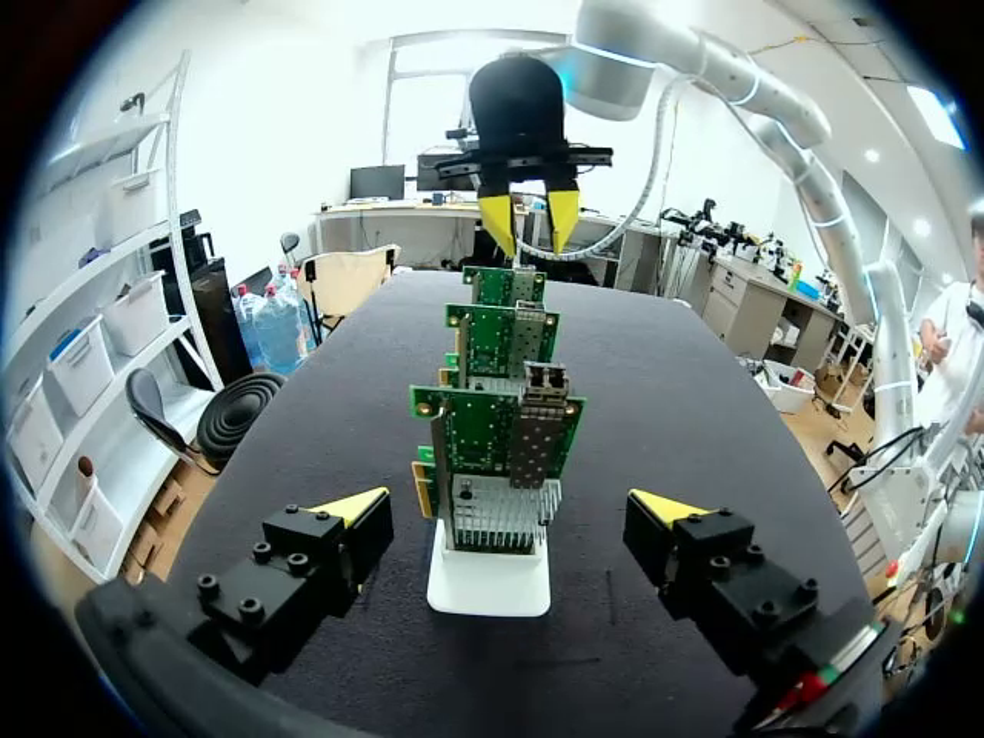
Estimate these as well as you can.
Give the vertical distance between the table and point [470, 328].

It's 0.136 m up.

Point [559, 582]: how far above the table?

It's 0.000 m up.

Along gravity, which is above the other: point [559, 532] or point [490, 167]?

It's point [490, 167].

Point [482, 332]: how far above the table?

Its height is 0.134 m.

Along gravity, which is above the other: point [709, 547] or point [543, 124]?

It's point [543, 124].

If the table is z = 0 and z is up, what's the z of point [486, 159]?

Its height is 0.235 m.

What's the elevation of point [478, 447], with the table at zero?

Its height is 0.122 m.

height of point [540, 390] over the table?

Its height is 0.160 m.

